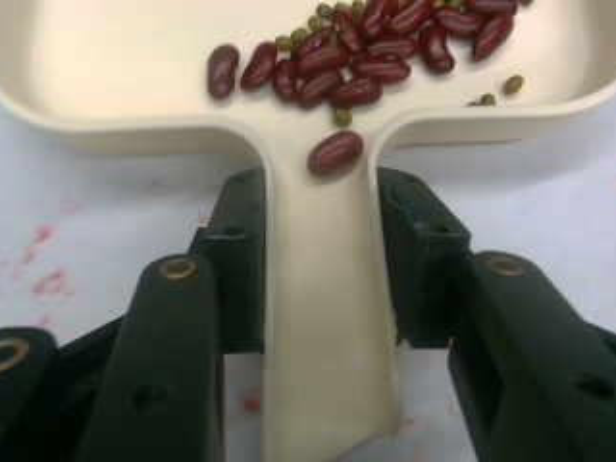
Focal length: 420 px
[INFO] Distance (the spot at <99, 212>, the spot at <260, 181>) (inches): 2.2
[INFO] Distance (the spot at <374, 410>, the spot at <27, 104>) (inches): 4.4
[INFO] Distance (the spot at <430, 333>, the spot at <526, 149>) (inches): 2.8
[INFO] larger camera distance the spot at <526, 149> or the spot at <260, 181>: spot at <526, 149>
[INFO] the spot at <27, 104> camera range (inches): 4.1
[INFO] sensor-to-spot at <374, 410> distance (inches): 3.7
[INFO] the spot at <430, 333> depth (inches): 3.1
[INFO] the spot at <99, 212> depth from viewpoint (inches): 4.6
